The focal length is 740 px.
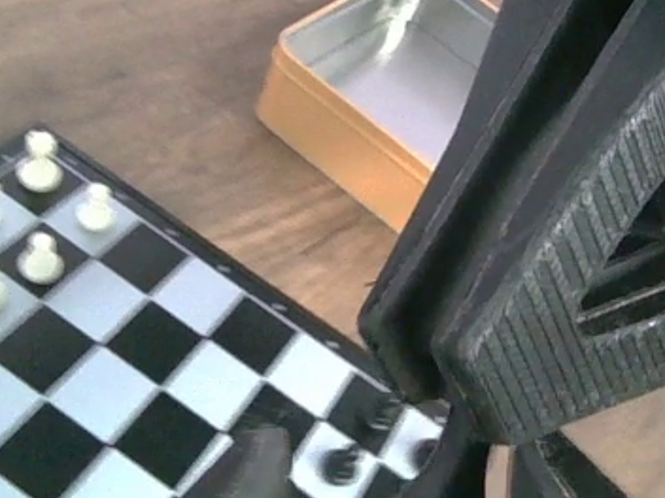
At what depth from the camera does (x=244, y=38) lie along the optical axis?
502 millimetres

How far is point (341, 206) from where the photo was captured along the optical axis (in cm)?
44.0

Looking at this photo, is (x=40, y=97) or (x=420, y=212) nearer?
(x=420, y=212)

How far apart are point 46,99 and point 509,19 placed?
1.179 ft

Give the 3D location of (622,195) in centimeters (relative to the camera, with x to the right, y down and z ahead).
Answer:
(3.3, -0.6, 8.1)

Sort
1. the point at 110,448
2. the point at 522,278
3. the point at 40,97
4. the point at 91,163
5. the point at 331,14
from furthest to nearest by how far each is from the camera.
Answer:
the point at 331,14, the point at 40,97, the point at 91,163, the point at 110,448, the point at 522,278

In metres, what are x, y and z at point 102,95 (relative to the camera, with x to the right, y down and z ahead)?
(-0.131, -0.089, 0.433)

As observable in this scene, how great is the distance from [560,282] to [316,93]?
0.35 m

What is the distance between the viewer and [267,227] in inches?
16.28

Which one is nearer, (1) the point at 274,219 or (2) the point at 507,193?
(2) the point at 507,193

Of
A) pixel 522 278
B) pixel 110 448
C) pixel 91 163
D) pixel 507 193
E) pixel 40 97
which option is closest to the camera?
pixel 522 278

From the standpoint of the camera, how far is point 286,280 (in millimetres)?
398

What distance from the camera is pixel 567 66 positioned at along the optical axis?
10.5 centimetres

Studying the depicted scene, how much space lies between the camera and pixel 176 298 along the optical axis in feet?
1.16

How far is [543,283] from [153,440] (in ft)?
0.85

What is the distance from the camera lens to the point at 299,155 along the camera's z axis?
0.45m

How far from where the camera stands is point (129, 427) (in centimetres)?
31.1

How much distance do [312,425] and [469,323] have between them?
0.27m

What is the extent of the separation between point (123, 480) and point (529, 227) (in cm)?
25.7

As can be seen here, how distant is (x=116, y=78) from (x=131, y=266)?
14.5cm

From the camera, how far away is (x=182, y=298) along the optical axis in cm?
35.3

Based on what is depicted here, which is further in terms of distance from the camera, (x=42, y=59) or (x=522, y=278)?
(x=42, y=59)

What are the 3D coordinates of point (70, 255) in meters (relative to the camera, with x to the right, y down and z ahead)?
(-0.118, 0.002, 0.347)
